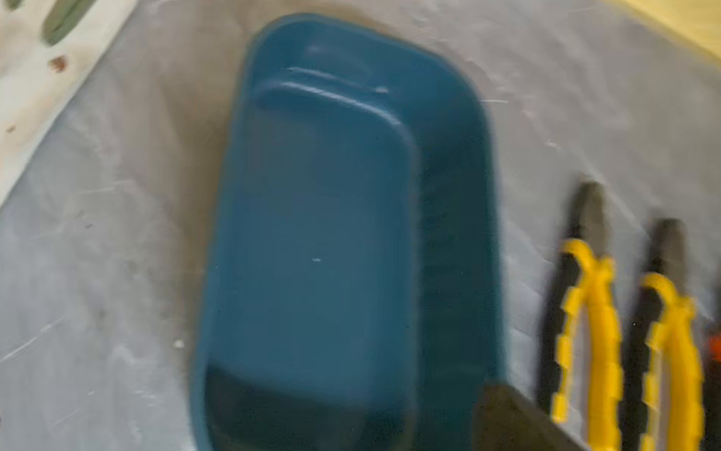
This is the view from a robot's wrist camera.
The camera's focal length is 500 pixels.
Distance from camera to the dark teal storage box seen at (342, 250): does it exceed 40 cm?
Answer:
no
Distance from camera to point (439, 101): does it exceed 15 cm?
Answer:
yes
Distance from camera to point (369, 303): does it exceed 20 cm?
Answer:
yes
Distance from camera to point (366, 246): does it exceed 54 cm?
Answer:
no
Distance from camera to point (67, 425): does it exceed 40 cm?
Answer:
no
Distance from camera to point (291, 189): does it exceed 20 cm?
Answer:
yes
